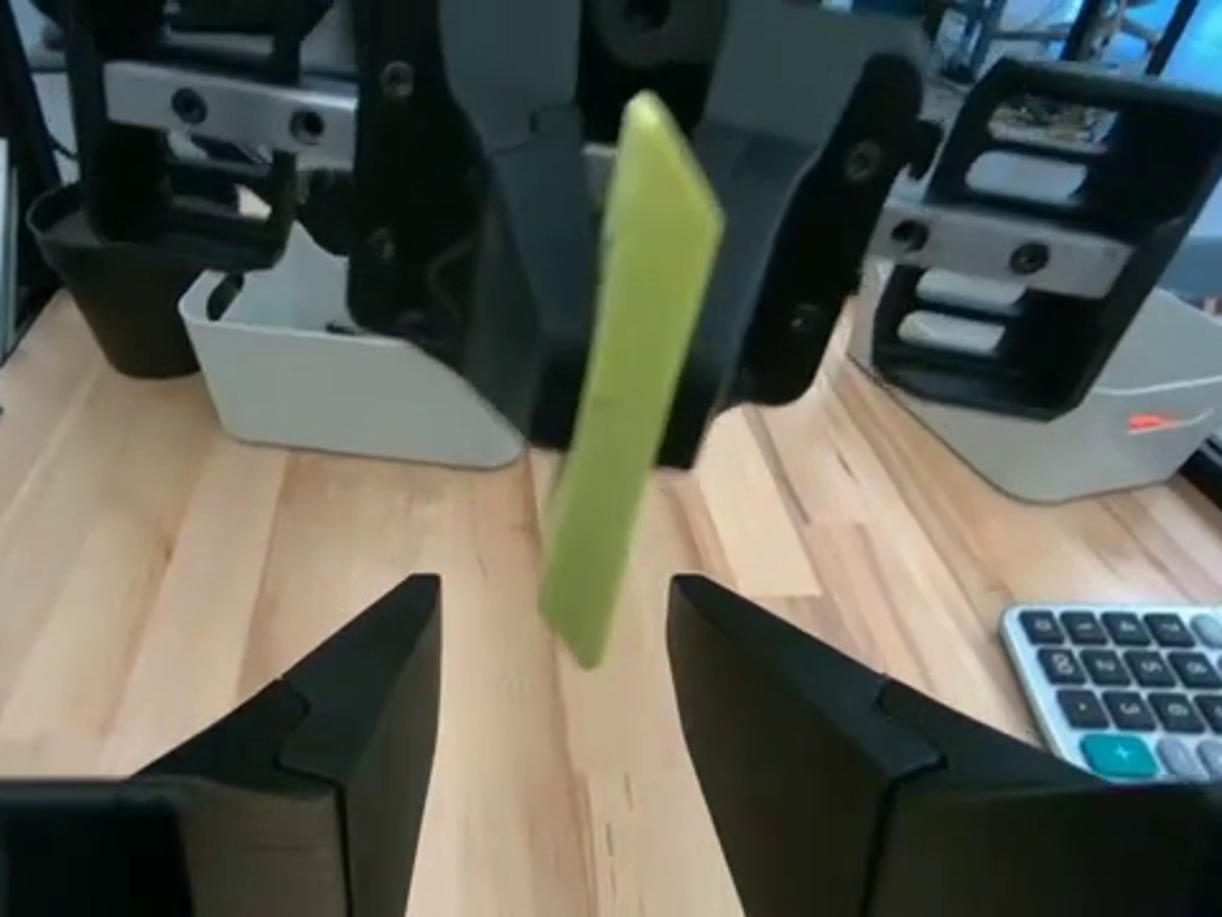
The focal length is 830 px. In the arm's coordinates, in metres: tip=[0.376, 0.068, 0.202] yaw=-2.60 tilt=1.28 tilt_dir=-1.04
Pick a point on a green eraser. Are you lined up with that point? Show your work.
Green eraser: at (663, 215)
Going straight down, the gripper lands at: (572, 606)
Error right in the image ~ 0.001 m
Error up in the image ~ -0.014 m, ignoring height (the point only appears above the landing spot because of the viewpoint)
Image right, in the arm's axes = (cos(yaw), sin(yaw)) = (cos(-2.60), sin(-2.60)) = (-0.857, -0.516)
Image up, in the arm's axes = (-sin(yaw), cos(yaw)) = (0.516, -0.857)
Move = error right * image right + error up * image up = 0.001 * (-0.857, -0.516) + (-0.014) * (0.516, -0.857) = (-0.008, 0.011) m
New position = tip + move = (0.376, 0.068) + (-0.008, 0.011) = (0.368, 0.079) m
Length of the move = sqrt((-0.008)**2 + 0.011**2) = 0.014 m
Lined up (within 0.02 m)? 0.014 < 0.02, so yes
